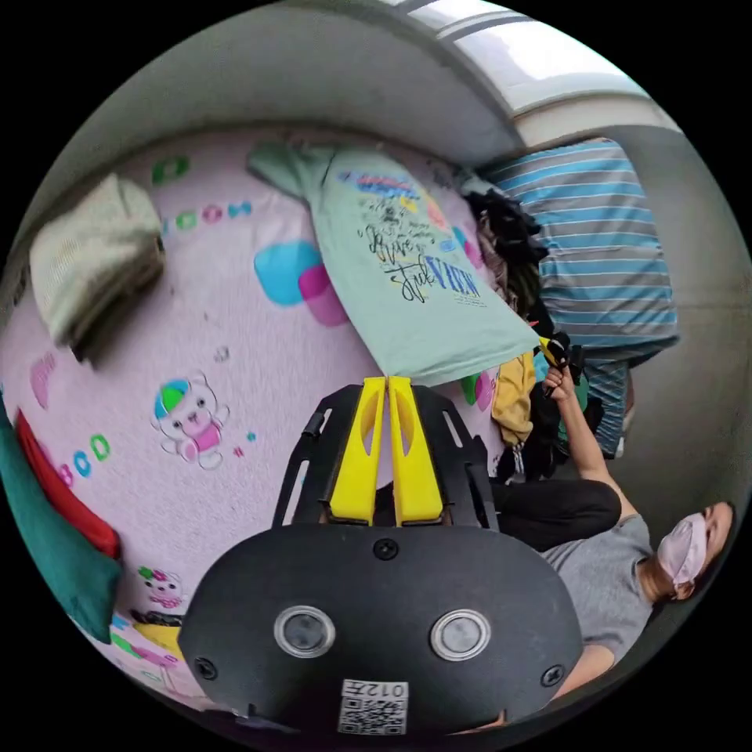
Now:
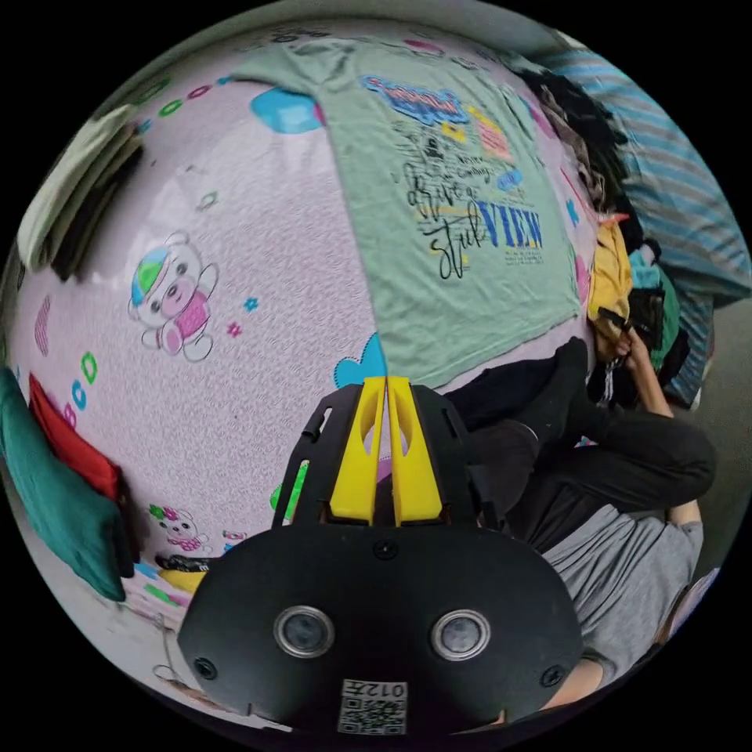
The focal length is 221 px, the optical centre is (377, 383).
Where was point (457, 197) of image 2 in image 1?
[409, 250]
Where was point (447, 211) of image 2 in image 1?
[401, 259]
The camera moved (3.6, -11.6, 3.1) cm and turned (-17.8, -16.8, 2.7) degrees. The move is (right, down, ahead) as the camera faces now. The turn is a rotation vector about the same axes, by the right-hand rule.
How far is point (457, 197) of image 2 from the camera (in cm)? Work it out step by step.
Match in image 1: (409, 250)
Lens distortion: too large to triangulate
Depth by eye ≈ 23.5 cm
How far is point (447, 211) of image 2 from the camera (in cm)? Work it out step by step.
Match in image 1: (401, 259)
Lens distortion: too large to triangulate
Depth by eye ≈ 23.7 cm
